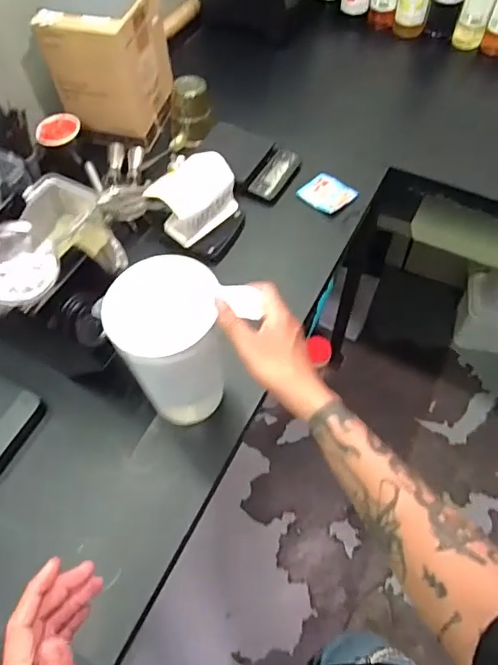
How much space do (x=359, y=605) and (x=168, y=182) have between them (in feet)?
3.917

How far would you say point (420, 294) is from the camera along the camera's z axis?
1963mm

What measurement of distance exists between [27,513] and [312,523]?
3.318 ft

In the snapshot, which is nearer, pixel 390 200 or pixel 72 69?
pixel 72 69

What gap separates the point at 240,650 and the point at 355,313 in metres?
1.031

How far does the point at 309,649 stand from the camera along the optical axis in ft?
4.373

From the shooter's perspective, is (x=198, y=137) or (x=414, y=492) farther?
(x=198, y=137)

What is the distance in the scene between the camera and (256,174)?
0.949m

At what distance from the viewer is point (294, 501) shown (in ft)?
5.016

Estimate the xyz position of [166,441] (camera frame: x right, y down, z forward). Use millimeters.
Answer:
(-118, 154, 709)

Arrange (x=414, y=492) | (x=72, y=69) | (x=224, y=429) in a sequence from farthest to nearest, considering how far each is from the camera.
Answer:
(x=72, y=69) > (x=224, y=429) > (x=414, y=492)

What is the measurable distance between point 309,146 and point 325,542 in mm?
1089

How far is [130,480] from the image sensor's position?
68.4 centimetres

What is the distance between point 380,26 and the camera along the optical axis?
125.1 centimetres

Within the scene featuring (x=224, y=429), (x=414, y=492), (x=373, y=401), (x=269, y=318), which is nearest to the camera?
(x=414, y=492)

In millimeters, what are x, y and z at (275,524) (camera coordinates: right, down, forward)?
(79, 573, 1511)

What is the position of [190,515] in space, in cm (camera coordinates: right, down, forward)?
(-7.6, 23.7, 65.2)

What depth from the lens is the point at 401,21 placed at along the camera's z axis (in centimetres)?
119.6

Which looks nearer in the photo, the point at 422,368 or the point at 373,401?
the point at 373,401

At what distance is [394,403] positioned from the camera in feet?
5.439

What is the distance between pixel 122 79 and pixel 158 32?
13.9 cm

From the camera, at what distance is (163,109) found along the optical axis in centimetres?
103.2

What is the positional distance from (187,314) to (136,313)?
56 mm
